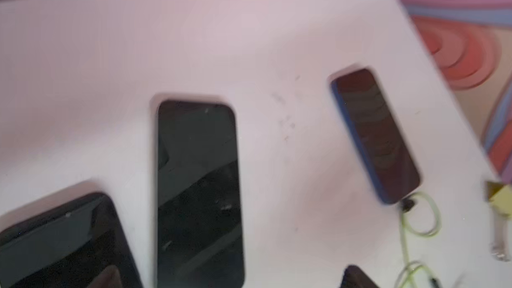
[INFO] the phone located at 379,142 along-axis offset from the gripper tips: 0.222 m.
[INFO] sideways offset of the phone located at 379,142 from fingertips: Right: 0.176 m.
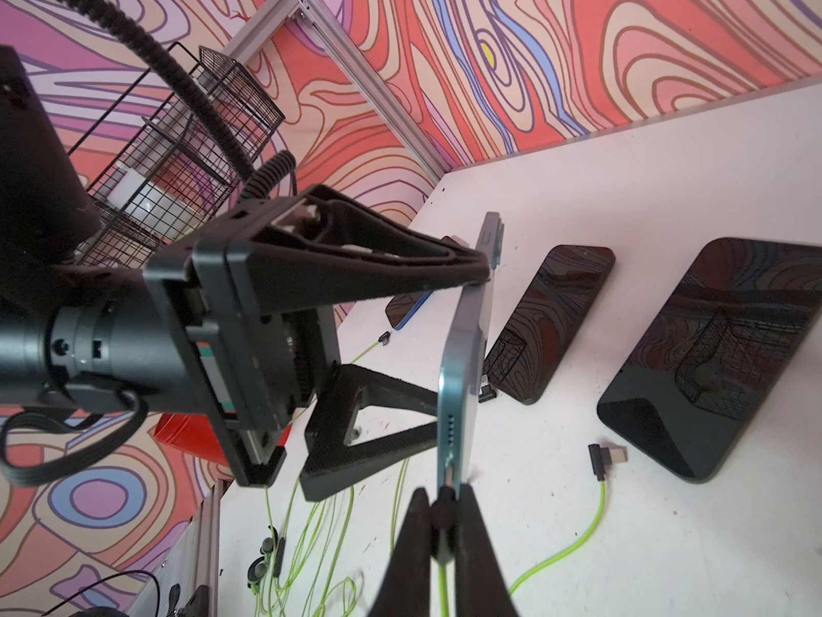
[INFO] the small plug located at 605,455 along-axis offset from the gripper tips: 0.097 m.
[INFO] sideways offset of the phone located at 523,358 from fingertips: Right: 0.066 m.
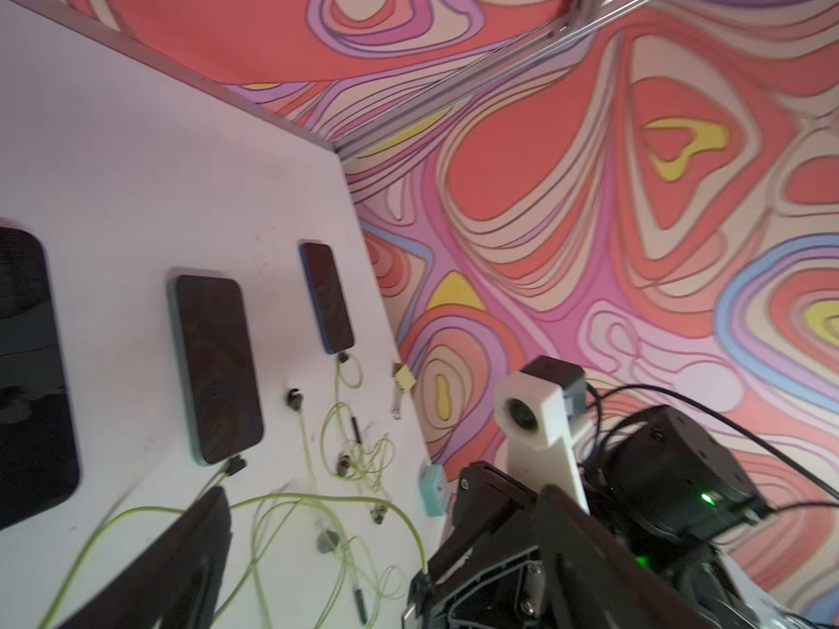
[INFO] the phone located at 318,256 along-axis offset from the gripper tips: 0.404 m.
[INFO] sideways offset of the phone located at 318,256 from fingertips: Left: 0.086 m.
